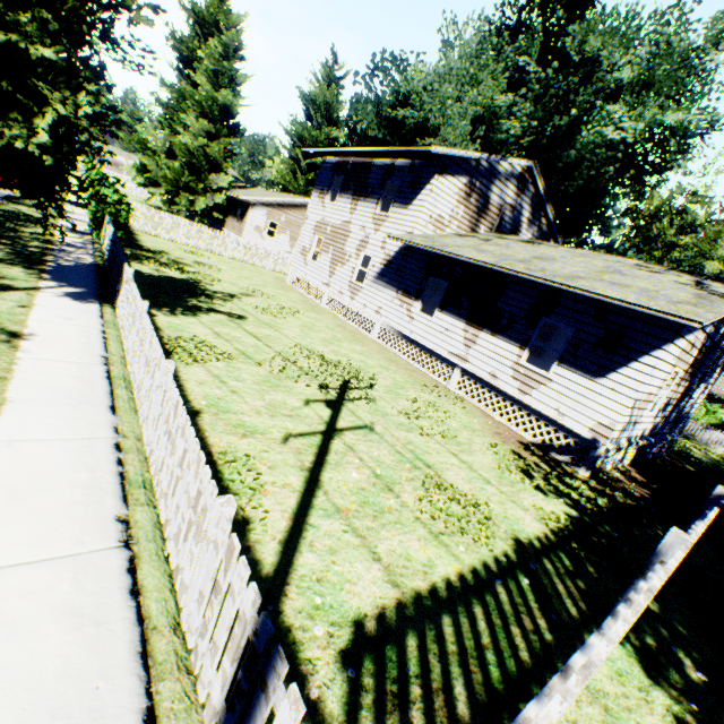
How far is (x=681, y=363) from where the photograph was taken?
10.5 meters

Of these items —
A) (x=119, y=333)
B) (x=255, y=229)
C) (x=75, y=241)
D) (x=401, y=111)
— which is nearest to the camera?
(x=119, y=333)

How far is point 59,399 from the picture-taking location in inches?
197

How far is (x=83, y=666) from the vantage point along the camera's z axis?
2.50 metres

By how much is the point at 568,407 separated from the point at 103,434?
35.5 ft

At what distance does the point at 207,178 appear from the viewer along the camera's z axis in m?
35.4

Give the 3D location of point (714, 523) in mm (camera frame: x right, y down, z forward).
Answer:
(9826, 4495, 10094)

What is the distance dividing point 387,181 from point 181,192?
1009 inches

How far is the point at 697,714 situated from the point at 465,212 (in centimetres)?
1690

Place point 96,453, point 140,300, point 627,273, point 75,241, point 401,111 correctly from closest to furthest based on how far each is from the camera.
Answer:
point 96,453, point 140,300, point 627,273, point 75,241, point 401,111

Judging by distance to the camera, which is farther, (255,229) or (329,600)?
(255,229)

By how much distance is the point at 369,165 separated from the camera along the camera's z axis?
1862 cm

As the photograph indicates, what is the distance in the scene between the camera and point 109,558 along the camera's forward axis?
324 cm

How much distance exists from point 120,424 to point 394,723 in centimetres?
459

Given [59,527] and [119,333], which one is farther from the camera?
[119,333]

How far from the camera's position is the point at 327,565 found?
4145 millimetres

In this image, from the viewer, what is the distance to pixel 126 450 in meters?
4.53

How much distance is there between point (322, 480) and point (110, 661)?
326cm

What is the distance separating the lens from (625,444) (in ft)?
33.9

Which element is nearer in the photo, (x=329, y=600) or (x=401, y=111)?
(x=329, y=600)

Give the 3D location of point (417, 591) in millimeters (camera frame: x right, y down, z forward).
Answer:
(659, 2697, 4262)

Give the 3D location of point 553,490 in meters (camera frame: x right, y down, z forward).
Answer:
(4.43, 2.97, 8.37)

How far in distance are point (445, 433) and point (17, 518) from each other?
26.1ft
